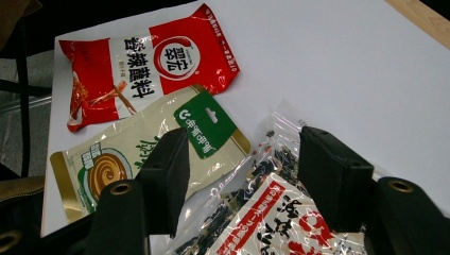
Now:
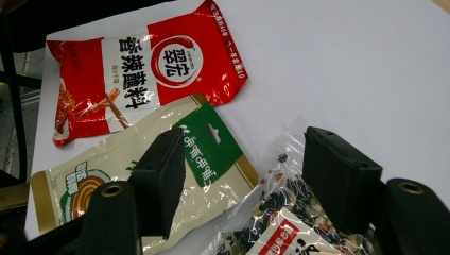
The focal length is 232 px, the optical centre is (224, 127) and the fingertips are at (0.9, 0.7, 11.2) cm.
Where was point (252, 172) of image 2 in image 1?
[245, 142]
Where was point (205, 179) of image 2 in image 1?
[205, 152]
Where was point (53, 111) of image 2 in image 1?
[67, 101]
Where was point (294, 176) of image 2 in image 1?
[280, 148]
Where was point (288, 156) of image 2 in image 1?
[275, 132]
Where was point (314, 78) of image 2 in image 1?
[297, 70]
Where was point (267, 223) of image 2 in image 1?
[259, 185]
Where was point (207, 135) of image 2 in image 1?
[206, 117]
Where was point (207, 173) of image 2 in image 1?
[207, 148]
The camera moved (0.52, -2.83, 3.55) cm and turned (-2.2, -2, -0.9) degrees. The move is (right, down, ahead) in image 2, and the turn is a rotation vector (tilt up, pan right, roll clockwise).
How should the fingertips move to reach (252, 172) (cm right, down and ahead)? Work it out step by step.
Match in image 1: (245, 142)
Lens distortion: small
With the camera's turn undone = (245, 142) rotated by (2.2, 2, 0.9) degrees = (253, 134)
Parallax in y = 134 - 172 = -38 px
Pixels from centre = 134 - 127 = 7 px
Depth = (focal length · move down - pixels from centre · move ahead) / parallax = (232 · (-2.83) - 7 · 3.55) / (-38) = (-656.56 - 24.85) / (-38) = -681.41 / (-38) = 17.9 cm
Right of the camera = (x - centre x) · depth / focal length = (252 - 224) · 17.9 / 232 = 2.2 cm
Down from the camera = (y - centre y) · depth / focal length = (172 - 127) · 17.9 / 232 = 3.5 cm
Offset = (right, down, depth) - fingertips = (2.2, 3.5, 17.9) - (0.9, 0.7, 11.2) = (1.3, 2.8, 6.7) cm
Would the fingertips close on that exact spot? no
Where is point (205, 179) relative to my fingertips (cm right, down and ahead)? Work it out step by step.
Match in image 1: (205, 152)
Lens distortion: small
With the camera's turn undone = (205, 152) rotated by (2.2, 2, 0.9) degrees = (213, 143)
Parallax in y = 143 - 179 = -36 px
Pixels from centre = 143 - 127 = 16 px
Depth = (focal length · move down - pixels from centre · move ahead) / parallax = (232 · (-2.83) - 16 · 3.55) / (-36) = (-656.56 - 56.8) / (-36) = -713.36 / (-36) = 19.8 cm
Right of the camera = (x - centre x) · depth / focal length = (205 - 224) · 19.8 / 232 = -1.6 cm
Down from the camera = (y - centre y) · depth / focal length = (179 - 127) · 19.8 / 232 = 4.4 cm
Offset = (right, down, depth) - fingertips = (-1.6, 4.4, 19.8) - (0.9, 0.7, 11.2) = (-2.5, 3.7, 8.6) cm
Would the fingertips close on that exact spot? no
